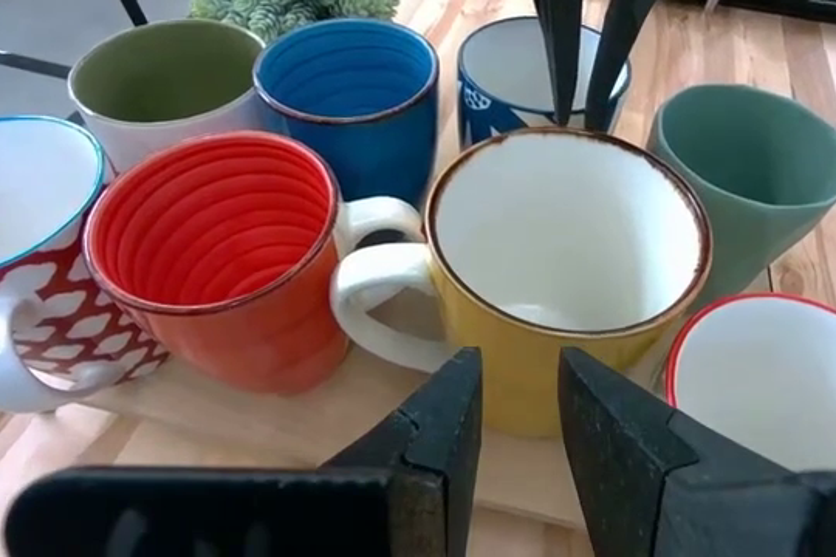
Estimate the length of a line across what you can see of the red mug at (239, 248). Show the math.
True size ≈ 9.0 cm
Endpoints: (173, 353), (305, 147)
Size in the image = √((305 − 173)² + (353 − 147)²) = 245 px
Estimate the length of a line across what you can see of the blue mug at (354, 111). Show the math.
True size ≈ 7.4 cm
Endpoints: (273, 111), (437, 111)
Size in the image = 437 − 273 = 164 px
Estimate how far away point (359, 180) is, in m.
0.238
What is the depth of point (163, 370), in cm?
25.3
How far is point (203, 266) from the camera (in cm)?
21.9
